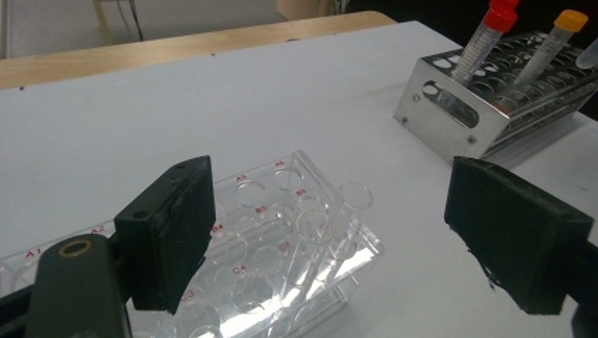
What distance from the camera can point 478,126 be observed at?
26.7cm

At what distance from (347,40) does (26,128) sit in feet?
1.341

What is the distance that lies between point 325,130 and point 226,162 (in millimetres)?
109

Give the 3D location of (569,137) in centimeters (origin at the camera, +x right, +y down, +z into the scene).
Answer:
(33.0, -3.8, 36.8)

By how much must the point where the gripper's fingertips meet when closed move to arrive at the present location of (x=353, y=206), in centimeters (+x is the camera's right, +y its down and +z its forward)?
(3.6, 2.5, 14.4)

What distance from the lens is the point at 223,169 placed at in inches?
10.37

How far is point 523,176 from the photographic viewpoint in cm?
30.8

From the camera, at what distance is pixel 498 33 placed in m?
0.241

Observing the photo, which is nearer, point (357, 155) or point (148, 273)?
point (148, 273)

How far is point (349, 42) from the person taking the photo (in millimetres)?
462

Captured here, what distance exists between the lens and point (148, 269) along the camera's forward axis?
0.218 ft

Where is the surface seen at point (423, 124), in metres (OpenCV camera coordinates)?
(0.131, -0.045, 0.316)

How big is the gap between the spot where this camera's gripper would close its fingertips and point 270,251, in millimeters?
52

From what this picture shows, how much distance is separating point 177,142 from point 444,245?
9.63 inches

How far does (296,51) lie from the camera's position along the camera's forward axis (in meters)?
0.422

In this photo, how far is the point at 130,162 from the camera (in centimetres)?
25.5

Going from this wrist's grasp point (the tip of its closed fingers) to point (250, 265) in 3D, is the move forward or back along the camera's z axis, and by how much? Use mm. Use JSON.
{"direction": "forward", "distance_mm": 27}

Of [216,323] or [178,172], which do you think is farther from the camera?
[216,323]

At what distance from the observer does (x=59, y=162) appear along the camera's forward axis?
245 mm

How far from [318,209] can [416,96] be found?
0.208 m

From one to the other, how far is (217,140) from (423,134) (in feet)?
0.689

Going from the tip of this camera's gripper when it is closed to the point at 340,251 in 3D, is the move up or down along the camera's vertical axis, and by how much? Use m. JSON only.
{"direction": "down", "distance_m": 0.034}

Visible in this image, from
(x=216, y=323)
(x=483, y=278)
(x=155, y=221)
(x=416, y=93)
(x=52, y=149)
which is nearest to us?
(x=155, y=221)

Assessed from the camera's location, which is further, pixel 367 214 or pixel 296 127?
pixel 296 127

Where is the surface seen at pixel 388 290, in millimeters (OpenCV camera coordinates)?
(63, 85, 210)

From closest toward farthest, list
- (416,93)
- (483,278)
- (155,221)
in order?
(155,221) < (483,278) < (416,93)
